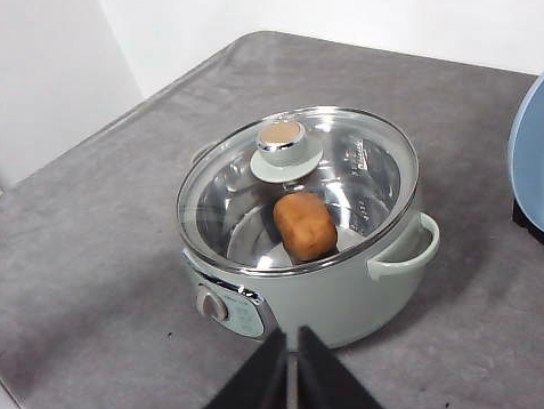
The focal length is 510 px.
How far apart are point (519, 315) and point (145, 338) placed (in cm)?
39.4

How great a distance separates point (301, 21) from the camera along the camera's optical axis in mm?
1041

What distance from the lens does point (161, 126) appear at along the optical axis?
0.93m

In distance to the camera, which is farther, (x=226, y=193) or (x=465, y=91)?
(x=465, y=91)

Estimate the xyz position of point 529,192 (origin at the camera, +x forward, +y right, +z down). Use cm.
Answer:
(49.9, 25.2, -1.2)

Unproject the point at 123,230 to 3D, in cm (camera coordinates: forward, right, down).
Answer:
(73.5, -20.9, 3.6)

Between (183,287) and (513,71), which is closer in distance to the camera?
(183,287)

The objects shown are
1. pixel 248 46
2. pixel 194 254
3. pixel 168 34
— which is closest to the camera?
pixel 194 254

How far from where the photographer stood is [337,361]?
0.10m

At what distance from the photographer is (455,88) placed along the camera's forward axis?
0.79 metres

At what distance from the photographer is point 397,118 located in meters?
0.77

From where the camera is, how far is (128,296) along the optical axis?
636mm

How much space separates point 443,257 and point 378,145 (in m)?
0.14

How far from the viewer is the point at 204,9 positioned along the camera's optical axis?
1.23 metres

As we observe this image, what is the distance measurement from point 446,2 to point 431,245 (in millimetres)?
533

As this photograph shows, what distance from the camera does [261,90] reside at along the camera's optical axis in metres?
0.94

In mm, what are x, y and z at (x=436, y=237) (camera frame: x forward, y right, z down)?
(427, 138, 27)

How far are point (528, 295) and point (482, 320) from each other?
54 mm

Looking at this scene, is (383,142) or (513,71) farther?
(513,71)

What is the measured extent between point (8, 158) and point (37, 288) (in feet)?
3.05

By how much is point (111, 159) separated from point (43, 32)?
74.0 centimetres

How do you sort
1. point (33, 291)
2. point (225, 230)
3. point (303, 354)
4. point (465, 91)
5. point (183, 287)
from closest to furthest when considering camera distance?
point (303, 354) < point (225, 230) < point (183, 287) < point (33, 291) < point (465, 91)

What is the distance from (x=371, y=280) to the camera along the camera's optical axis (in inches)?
17.22
